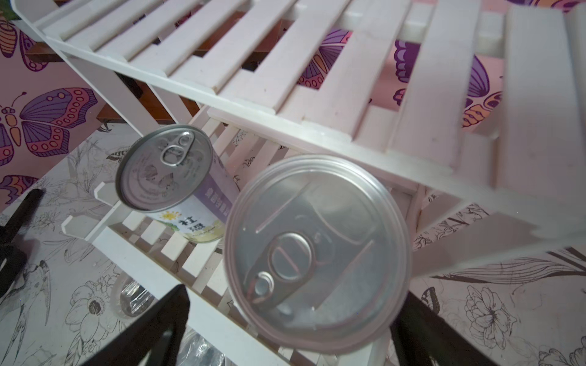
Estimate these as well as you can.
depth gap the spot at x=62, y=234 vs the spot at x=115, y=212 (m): 0.161
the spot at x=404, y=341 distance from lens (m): 0.085
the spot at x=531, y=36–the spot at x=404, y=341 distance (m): 0.131
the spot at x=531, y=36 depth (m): 0.087
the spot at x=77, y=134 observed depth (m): 0.537
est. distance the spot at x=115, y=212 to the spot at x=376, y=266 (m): 0.263
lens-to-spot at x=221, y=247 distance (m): 0.211
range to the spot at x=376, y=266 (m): 0.079
